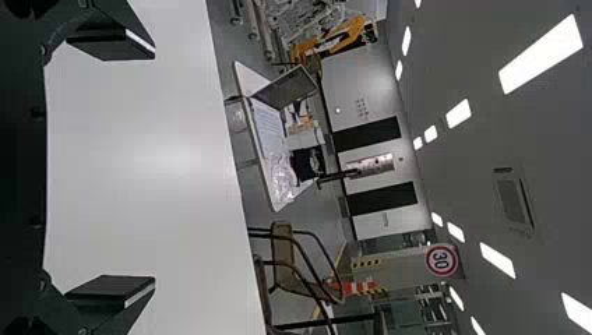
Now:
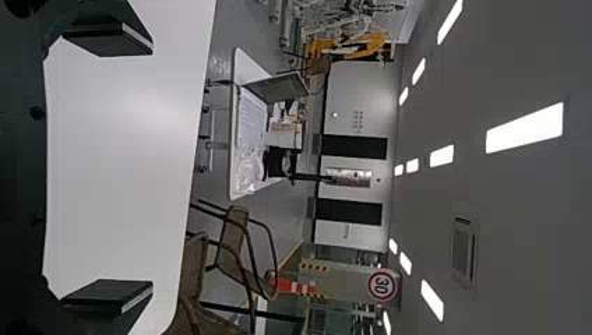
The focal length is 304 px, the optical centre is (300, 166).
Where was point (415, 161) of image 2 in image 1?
[432, 128]
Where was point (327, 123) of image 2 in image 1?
[333, 120]
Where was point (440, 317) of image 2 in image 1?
[512, 275]
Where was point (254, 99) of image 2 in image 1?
[266, 108]
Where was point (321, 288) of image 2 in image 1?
[379, 282]
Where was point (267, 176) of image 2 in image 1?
[300, 181]
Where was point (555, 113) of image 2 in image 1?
[567, 28]
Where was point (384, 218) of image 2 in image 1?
[419, 194]
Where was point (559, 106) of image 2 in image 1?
[570, 19]
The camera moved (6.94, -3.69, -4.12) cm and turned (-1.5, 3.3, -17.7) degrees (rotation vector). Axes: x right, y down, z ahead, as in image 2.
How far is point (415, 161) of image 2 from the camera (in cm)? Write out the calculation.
Same point in image 1: (432, 128)
Lens distortion: small
With the camera's turn undone = (432, 128) rotated by (1.5, -3.3, 17.7) degrees = (418, 159)
Parallax in x = 418 - 415 = 3 px, too small to triangulate
Estimated depth ≈ 717.9 cm
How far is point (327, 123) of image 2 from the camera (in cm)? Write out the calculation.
Same point in image 1: (333, 120)
Lens distortion: small
With the camera's turn undone = (333, 120) rotated by (1.5, -3.3, 17.7) degrees = (329, 122)
Parallax in x = 329 - 327 = 2 px, too small to triangulate
Estimated depth ≈ 1029.2 cm
